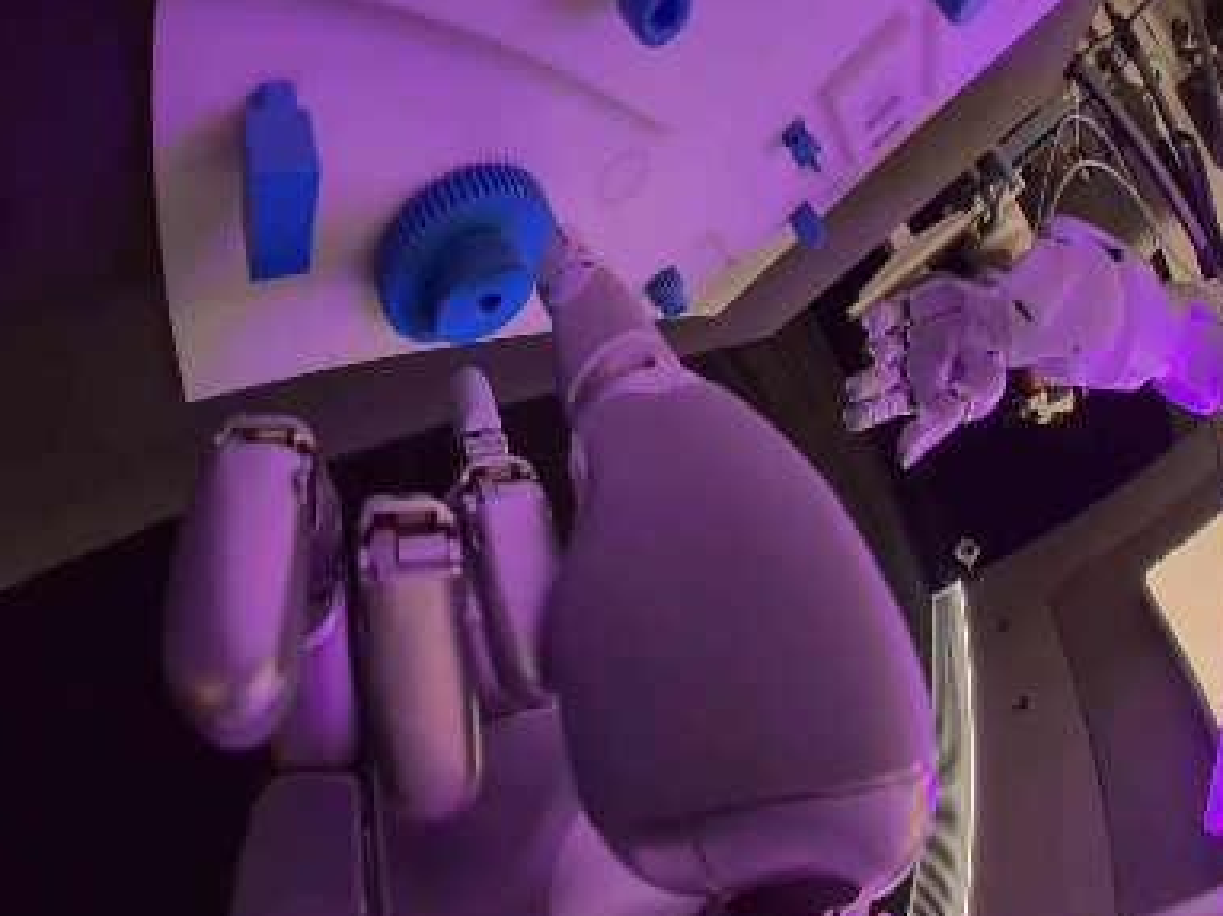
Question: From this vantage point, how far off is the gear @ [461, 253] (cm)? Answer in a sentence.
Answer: The gear @ [461, 253] appears at a camera distance of 12cm.

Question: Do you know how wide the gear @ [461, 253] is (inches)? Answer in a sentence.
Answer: The estimated width of the gear @ [461, 253] is 2in.

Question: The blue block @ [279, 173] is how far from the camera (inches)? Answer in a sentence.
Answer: Relative to the camera, the blue block @ [279, 173] sits at a depth of 2in.

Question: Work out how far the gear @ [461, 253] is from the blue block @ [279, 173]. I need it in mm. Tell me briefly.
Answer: Straight-line distance, the gear @ [461, 253] to the blue block @ [279, 173]: 65mm.

